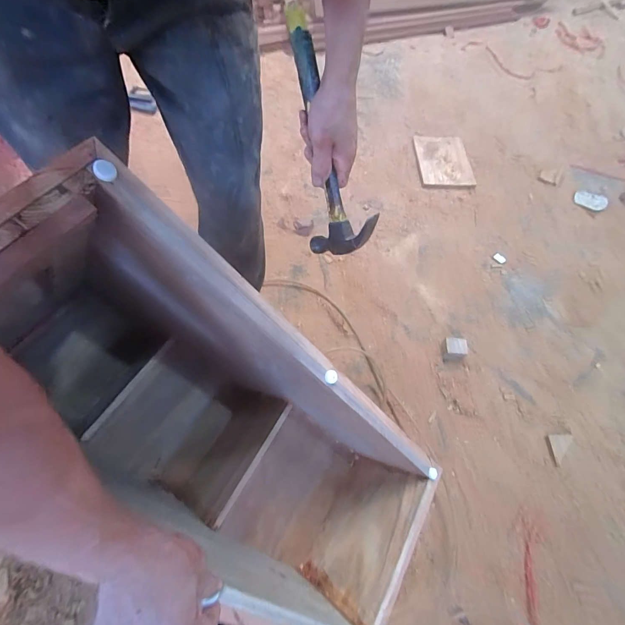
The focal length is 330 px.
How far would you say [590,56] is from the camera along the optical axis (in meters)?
1.796

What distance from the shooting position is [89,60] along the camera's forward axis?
1.468 feet

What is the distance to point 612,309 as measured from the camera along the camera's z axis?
96.5 centimetres

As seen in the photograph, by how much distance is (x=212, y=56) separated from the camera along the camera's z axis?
0.440 meters

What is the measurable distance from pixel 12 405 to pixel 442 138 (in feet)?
5.178

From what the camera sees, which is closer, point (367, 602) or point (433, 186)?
point (367, 602)

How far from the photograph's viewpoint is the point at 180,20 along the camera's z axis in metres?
0.412

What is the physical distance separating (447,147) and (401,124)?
0.917ft

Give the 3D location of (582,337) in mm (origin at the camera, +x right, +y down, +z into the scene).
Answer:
(788, 80, 907)

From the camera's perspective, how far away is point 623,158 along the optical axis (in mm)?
1347

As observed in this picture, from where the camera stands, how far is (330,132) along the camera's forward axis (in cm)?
42.7

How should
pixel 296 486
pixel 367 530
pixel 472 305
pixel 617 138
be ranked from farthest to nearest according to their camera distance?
pixel 617 138
pixel 472 305
pixel 296 486
pixel 367 530

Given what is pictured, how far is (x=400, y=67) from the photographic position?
174.4 centimetres

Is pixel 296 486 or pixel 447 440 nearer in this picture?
pixel 296 486

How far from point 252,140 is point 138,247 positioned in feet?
0.786

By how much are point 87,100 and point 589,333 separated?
1261 millimetres

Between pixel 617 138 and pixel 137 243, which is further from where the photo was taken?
pixel 617 138

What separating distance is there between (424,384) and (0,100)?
933 mm

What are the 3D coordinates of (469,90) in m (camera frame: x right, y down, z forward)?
(0.769, -1.060, 1.643)

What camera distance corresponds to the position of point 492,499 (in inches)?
27.04

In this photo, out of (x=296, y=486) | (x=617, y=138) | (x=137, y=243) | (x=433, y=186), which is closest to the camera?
(x=137, y=243)

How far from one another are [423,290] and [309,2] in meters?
1.516

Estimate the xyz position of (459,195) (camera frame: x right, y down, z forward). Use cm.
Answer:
(56.0, -43.1, 125.1)
